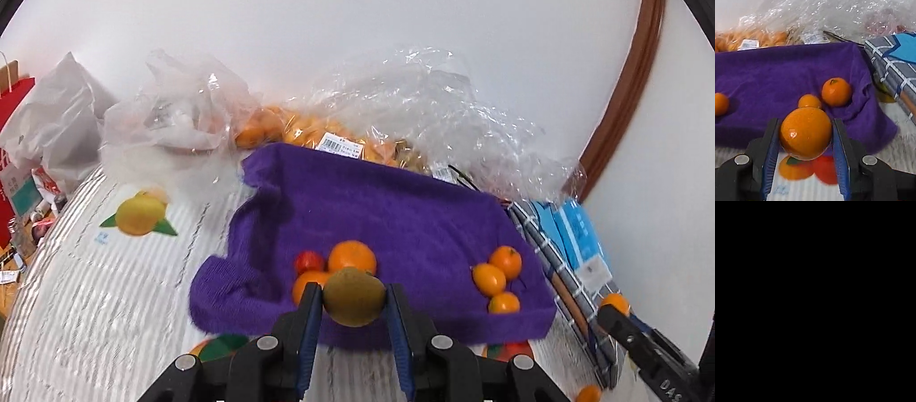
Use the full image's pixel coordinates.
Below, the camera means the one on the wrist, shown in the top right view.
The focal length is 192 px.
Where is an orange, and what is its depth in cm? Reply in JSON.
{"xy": [805, 133], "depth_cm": 10.1}
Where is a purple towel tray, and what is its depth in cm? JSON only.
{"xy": [771, 69], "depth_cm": 38.8}
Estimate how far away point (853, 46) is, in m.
0.356
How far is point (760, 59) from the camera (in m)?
0.401
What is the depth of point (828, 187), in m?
0.189
